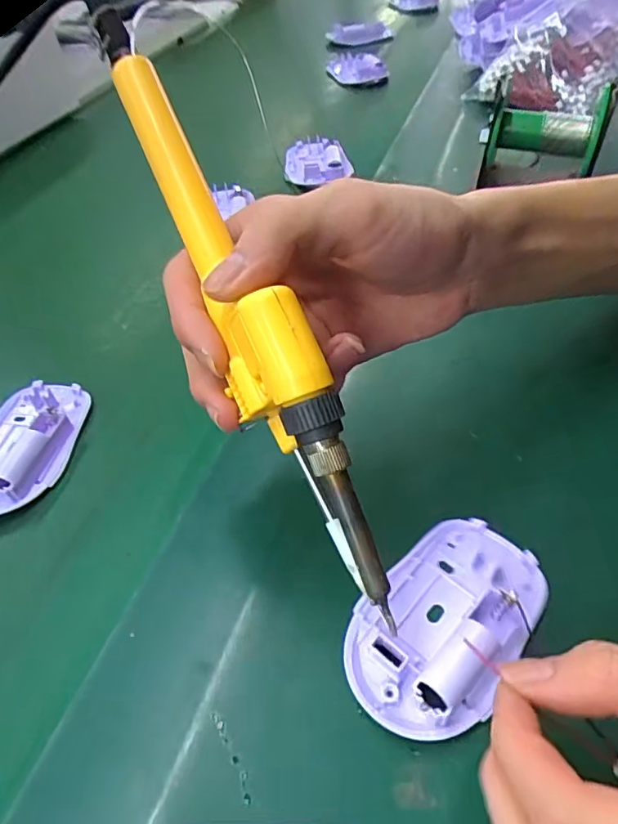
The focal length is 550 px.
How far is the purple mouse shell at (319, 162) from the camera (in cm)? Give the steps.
Edge pixels: (284, 167), (353, 168)
Actual span across the view ≈ 6.6 cm
Apparent span = √((353 − 284)² + (168 − 167)²) = 69 px
Depth = focal length × actual span / apparent span = 550 × 6.6 / 69 = 52.6 cm
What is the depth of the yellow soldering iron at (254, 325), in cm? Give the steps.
Edge pixels: (125, 55), (395, 631)
Actual span across the view ≈ 21.1 cm
Apparent span = √((395 − 125)² + (631 − 55)²) = 636 px
Depth = focal length × actual span / apparent span = 550 × 21.1 / 636 = 18.2 cm
